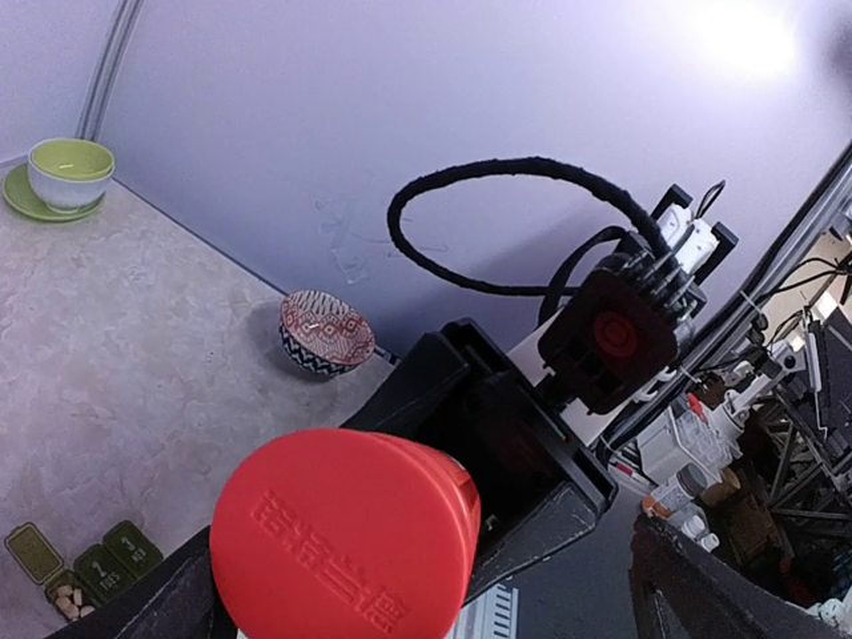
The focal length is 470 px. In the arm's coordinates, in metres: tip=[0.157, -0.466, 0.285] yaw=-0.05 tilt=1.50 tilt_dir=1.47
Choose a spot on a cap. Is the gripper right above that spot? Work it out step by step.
Cap: at (344, 539)
Going straight down, the gripper lands: below the picture
Gap right in the picture: about -0.024 m
Gap up in the picture: about -0.010 m (measured parallel to the ground, though from here the point appears above the landing spot)
Picture right, in the arm's axes = (cos(yaw), sin(yaw)) = (cos(-0.05), sin(-0.05)) = (0.999, -0.050)
Picture up, in the arm's axes = (-sin(yaw), cos(yaw)) = (0.050, 0.999)
Move = gap right * picture right + gap up * picture up = -0.024 * (0.999, -0.050) + (-0.010) * (0.050, 0.999) = (-0.024, -0.009) m
Target = tip + move = (0.157, -0.466) + (-0.024, -0.009) = (0.133, -0.475) m
Length of the move = sqrt((-0.024)^2 + (-0.009)^2) = 0.026 m
Lined up (within 0.02 m)? 0.026 >= 0.02, so no
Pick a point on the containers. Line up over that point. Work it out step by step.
Containers: at (84, 569)
Going straight down, the gripper lands: below the picture
Gap right in the picture: about -0.112 m
Gap up in the picture: about 0.050 m
Picture right, in the arm's axes = (cos(yaw), sin(yaw)) = (cos(-0.05), sin(-0.05)) = (0.999, -0.050)
Picture up, in the arm's axes = (-sin(yaw), cos(yaw)) = (0.050, 0.999)
Move = gap right * picture right + gap up * picture up = -0.112 * (0.999, -0.050) + 0.050 * (0.050, 0.999) = (-0.109, 0.056) m
Target = tip + move = (0.157, -0.466) + (-0.109, 0.056) = (0.048, -0.410) m
Length of the move = sqrt((-0.109)^2 + 0.056^2) = 0.123 m
Lined up before the move (within 0.02 m)? 0.123 >= 0.02, so no
